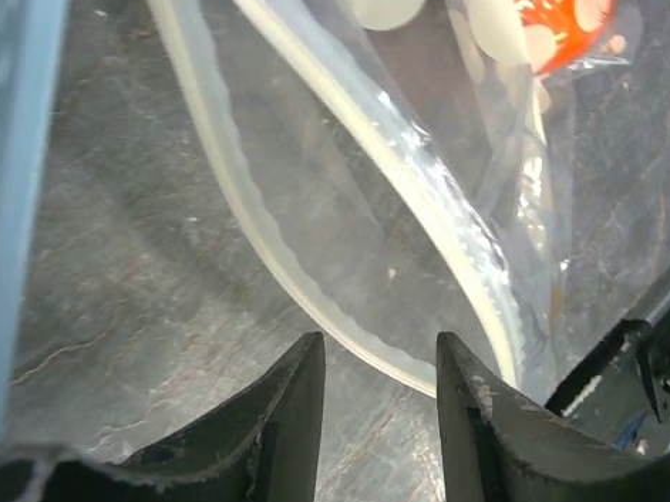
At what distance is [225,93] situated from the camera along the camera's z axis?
0.677 feet

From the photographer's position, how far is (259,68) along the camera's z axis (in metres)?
0.213

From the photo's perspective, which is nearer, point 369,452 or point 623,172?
point 369,452

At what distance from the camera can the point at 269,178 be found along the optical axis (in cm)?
21.8

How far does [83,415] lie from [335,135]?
0.140 m

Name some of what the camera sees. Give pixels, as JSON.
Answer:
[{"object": "white zip strip", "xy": [350, 103]}]

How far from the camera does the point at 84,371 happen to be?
18.1 centimetres

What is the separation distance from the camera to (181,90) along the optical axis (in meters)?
0.199

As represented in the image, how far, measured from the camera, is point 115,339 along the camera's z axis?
187 mm

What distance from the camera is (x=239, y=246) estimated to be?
21.1cm

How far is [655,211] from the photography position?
409 mm

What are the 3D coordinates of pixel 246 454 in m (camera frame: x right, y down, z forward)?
(-0.012, 0.027, 0.075)

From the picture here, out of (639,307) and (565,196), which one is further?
(639,307)

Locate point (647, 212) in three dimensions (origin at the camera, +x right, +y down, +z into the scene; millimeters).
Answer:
(238, -30, 402)

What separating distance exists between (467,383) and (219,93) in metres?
0.147

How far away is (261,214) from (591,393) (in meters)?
0.267

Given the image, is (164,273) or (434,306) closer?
(164,273)

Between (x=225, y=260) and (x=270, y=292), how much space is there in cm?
2.2
